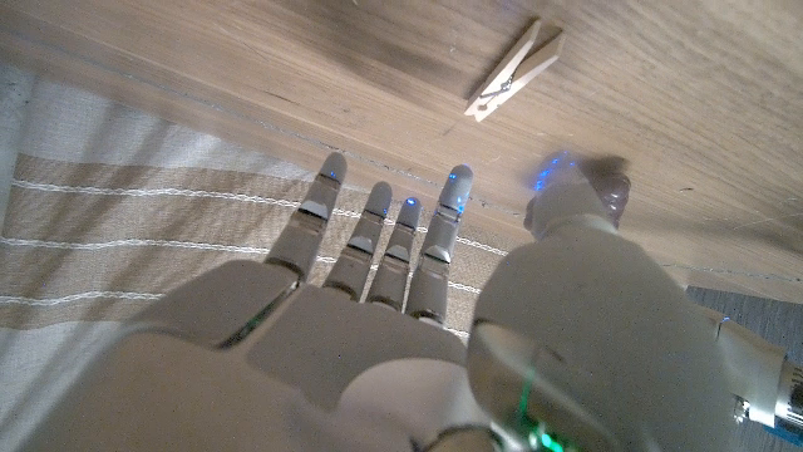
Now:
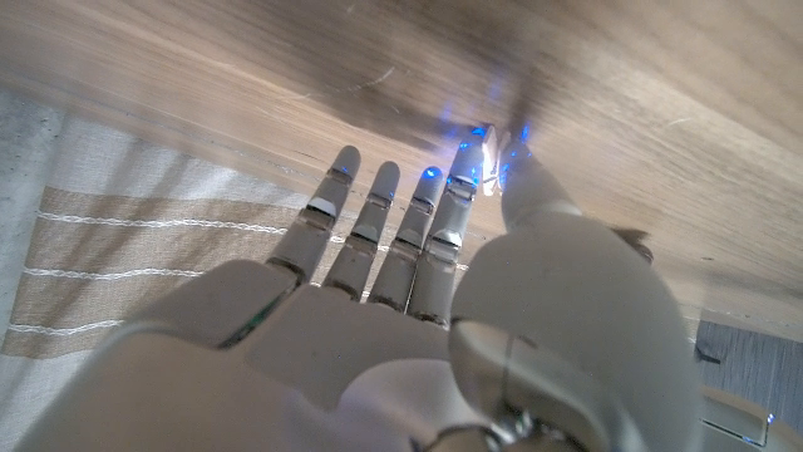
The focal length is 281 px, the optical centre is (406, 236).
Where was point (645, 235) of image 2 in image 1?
[624, 163]
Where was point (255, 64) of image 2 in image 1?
out of view
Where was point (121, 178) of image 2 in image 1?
[98, 145]
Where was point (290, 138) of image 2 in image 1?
[260, 73]
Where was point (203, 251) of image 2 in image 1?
[188, 221]
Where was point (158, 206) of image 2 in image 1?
[139, 174]
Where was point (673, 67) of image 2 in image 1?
out of view
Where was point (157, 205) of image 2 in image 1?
[137, 173]
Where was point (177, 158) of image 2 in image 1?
[156, 124]
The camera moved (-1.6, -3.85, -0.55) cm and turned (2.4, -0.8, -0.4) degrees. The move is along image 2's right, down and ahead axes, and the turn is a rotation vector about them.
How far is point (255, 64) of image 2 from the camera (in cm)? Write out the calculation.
In image 1: out of view, so can't triangulate
Depth ~ 14.6 cm
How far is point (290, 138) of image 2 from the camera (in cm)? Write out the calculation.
In image 1: (260, 73)
Lens distortion: small, but non-square pixels can throw off triangulation
Depth ~ 25.2 cm
